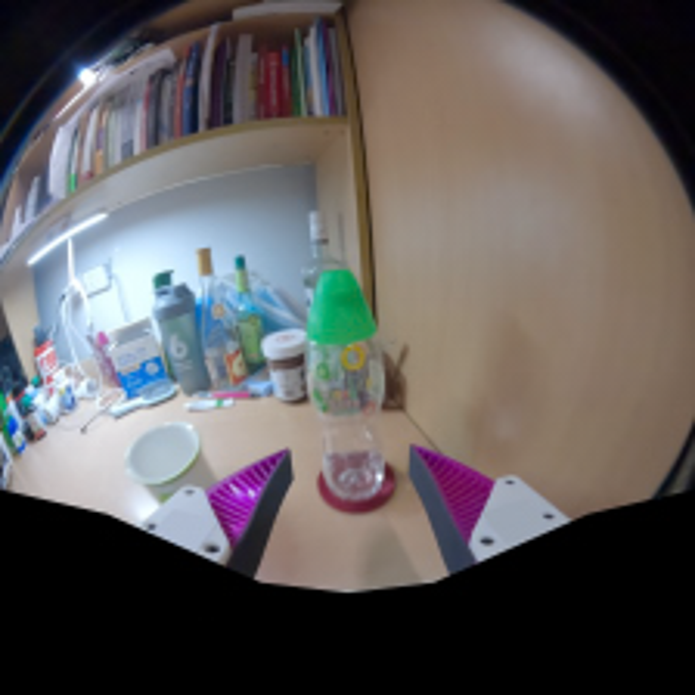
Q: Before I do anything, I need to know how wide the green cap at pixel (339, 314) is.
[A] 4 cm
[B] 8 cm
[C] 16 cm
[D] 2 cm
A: A
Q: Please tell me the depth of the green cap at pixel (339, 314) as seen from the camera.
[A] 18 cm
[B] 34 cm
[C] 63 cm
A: A
